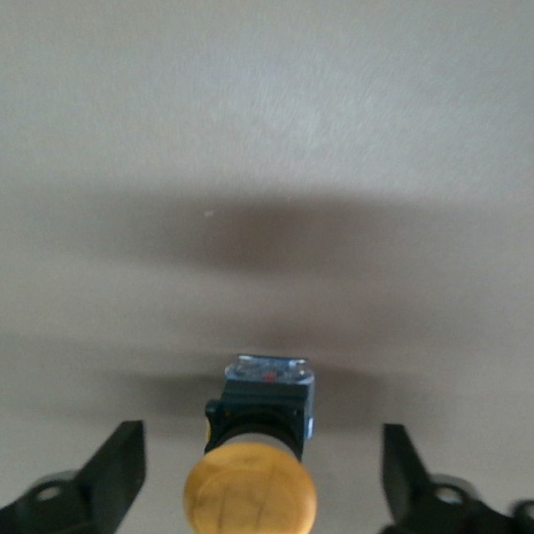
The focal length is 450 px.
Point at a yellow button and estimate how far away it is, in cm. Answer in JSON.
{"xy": [249, 493], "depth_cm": 12.2}
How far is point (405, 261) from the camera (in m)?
0.186
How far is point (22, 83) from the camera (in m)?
0.174
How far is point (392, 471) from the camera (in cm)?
13.6
